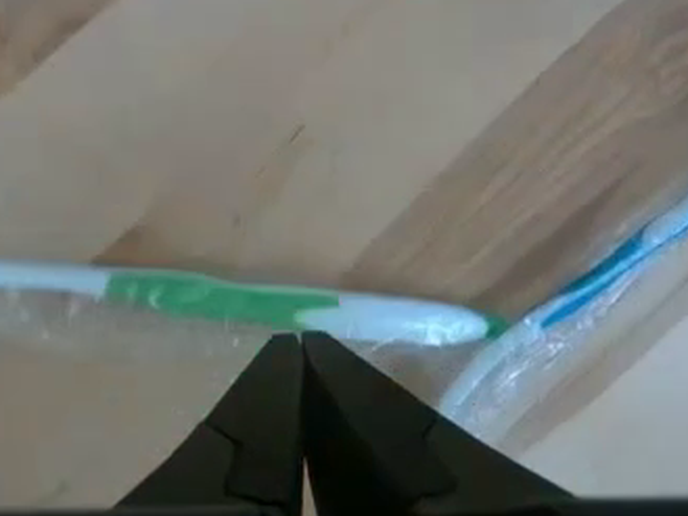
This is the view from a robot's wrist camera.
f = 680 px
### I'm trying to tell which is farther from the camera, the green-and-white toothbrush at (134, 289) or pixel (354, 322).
Pixel (354, 322).

